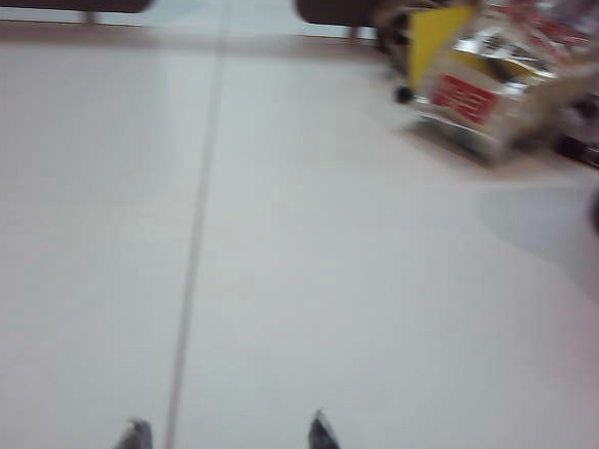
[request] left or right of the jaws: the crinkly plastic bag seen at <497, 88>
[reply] right
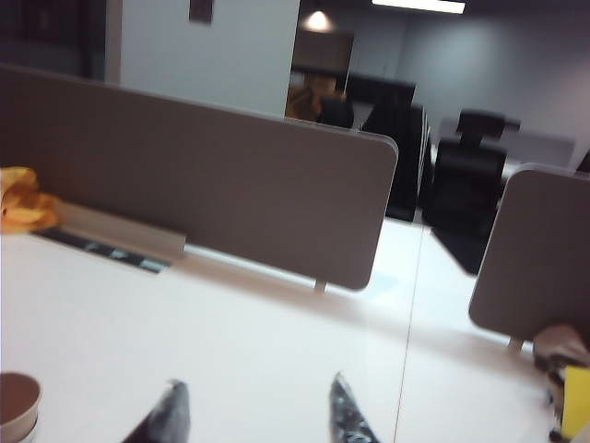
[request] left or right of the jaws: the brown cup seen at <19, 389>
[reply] left
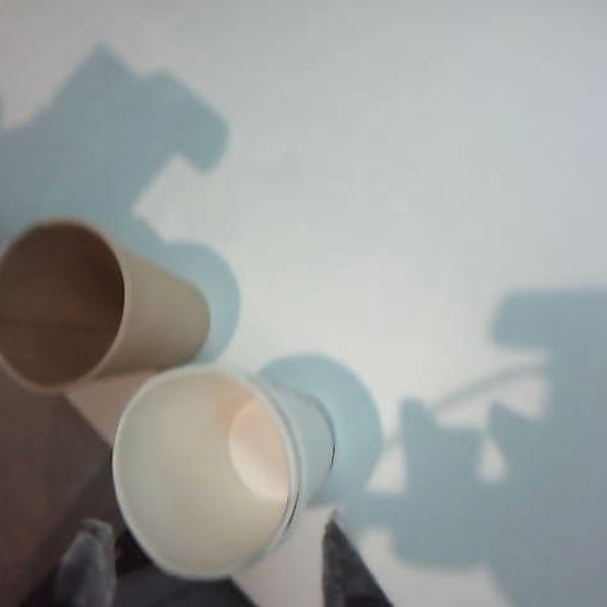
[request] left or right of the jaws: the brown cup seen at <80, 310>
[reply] left
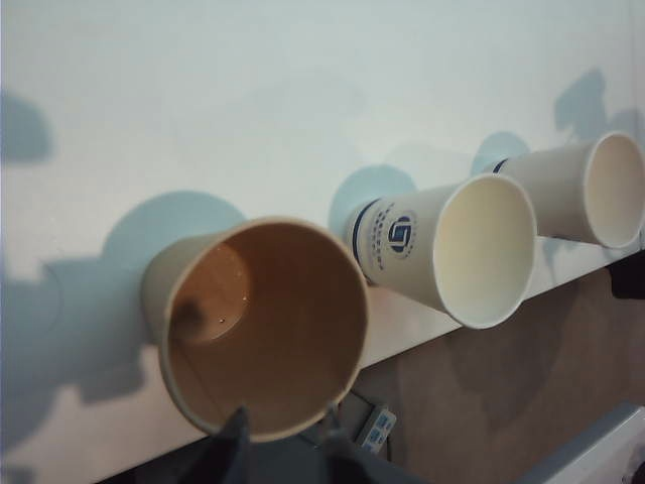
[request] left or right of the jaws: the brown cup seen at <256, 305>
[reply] left
